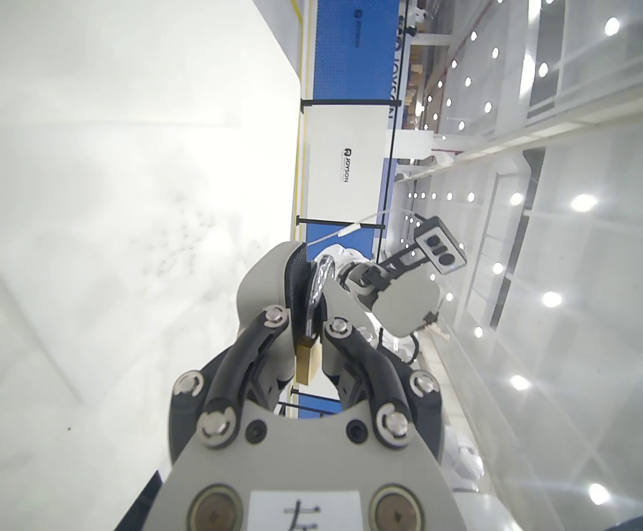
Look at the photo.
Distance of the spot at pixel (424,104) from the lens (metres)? I'd estimate 6.303 m.
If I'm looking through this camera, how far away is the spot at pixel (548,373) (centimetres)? That's 383.3 cm.
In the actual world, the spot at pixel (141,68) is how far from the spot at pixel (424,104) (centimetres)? Straight line: 807.0 cm.
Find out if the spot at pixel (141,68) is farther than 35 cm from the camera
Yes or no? No.
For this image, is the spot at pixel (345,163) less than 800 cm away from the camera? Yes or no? Yes.
